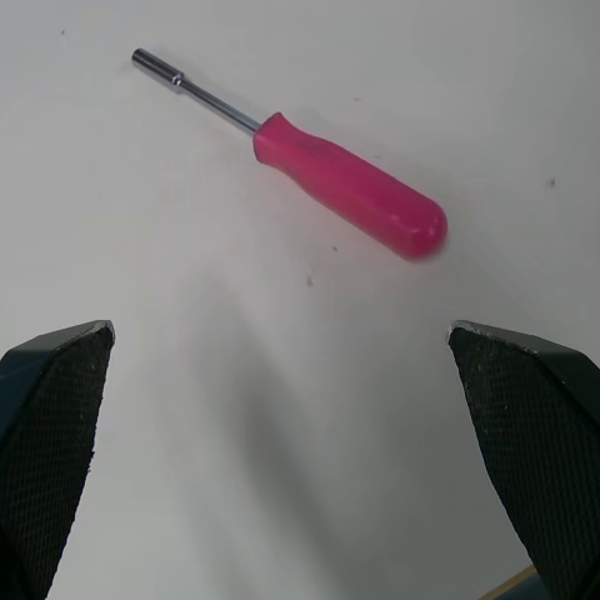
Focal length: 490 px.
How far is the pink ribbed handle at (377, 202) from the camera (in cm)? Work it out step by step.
Physical span ≈ 8.3 cm
Endpoints: (262, 127), (442, 244)
Span in the image = √((442 − 262)² + (244 − 127)²) = 215 px
Distance = focal length × physical span / span in the image = 490 × 8.3 / 215 = 18.9 cm
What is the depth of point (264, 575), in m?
0.148
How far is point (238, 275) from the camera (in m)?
0.188
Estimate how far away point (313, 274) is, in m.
0.187
